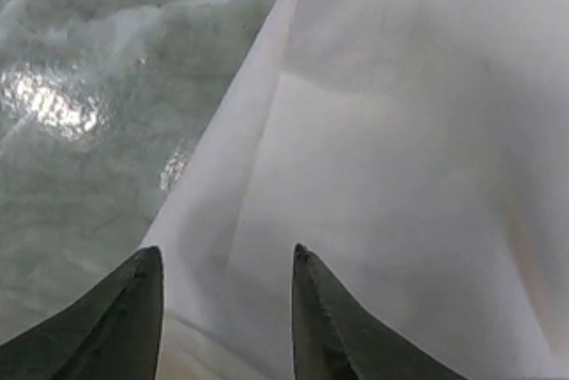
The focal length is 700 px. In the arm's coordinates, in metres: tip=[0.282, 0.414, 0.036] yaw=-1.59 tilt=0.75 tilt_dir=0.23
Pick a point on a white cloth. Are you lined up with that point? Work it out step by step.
White cloth: at (515, 92)
Where the gripper would land if it went straight down: (240, 251)
Gap right in the picture ≈ 0.058 m
Gap up in the picture ≈ 0.037 m
Picture right, in the arm's axes = (cos(yaw), sin(yaw)) = (cos(-1.59), sin(-1.59)) = (-0.019, -1.000)
Picture up, in the arm's axes = (-sin(yaw), cos(yaw)) = (1.000, -0.019)
Move = gap right × picture right + gap up × picture up = 0.058 × (-0.019, -1.000) + 0.037 × (1.000, -0.019) = (0.036, -0.059) m
New position = tip + move = (0.282, 0.414) + (0.036, -0.059) = (0.318, 0.355) m
Distance to move = √(0.036² + (-0.059)²) = 0.069 m
Lined up (within 0.02 m)? 0.069 ≥ 0.02, so no
